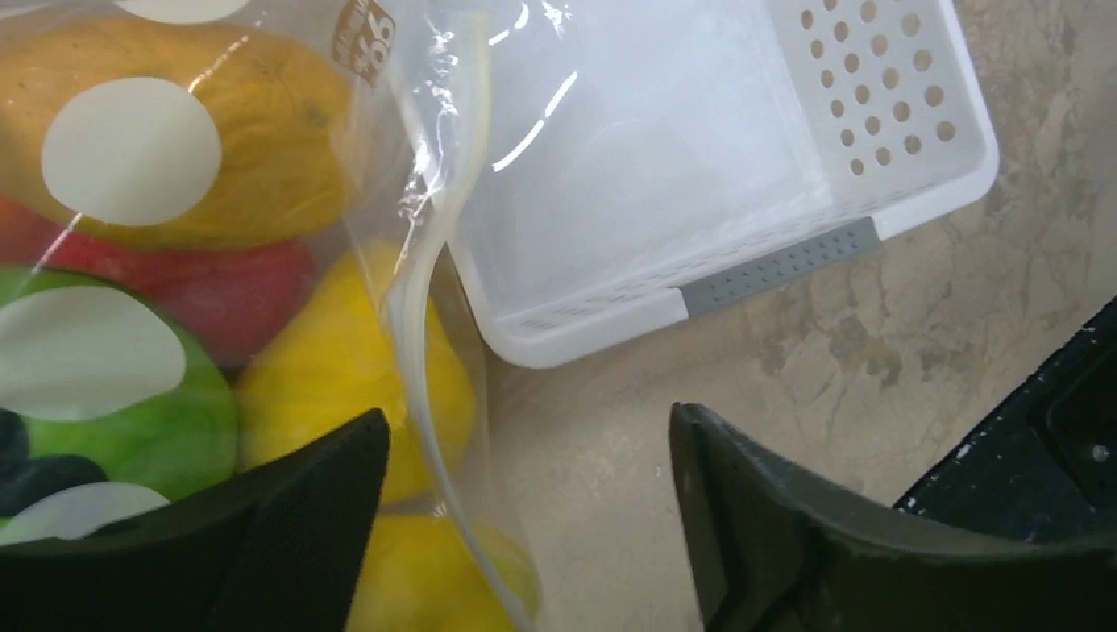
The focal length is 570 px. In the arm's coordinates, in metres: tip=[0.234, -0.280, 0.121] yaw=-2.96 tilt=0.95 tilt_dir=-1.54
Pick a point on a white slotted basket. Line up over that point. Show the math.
White slotted basket: at (734, 137)
Spot straight below the gripper: (499, 396)
Gap right in the picture ≈ 0.113 m
Gap up in the picture ≈ 0.127 m
Picture right, in the arm's axes = (cos(yaw), sin(yaw)) = (cos(-2.96), sin(-2.96)) = (-0.984, -0.181)
Picture up, in the arm's axes = (-sin(yaw), cos(yaw)) = (0.181, -0.984)
Move = gap right × picture right + gap up × picture up = 0.113 × (-0.984, -0.181) + 0.127 × (0.181, -0.984) = (-0.088, -0.145) m
Goal = tip + move = (0.234, -0.280) + (-0.088, -0.145) = (0.146, -0.425) m
Length of the move = √((-0.088)² + (-0.145)²) = 0.170 m
Lined up to begin with (within 0.02 m)? 0.170 ≥ 0.02, so no
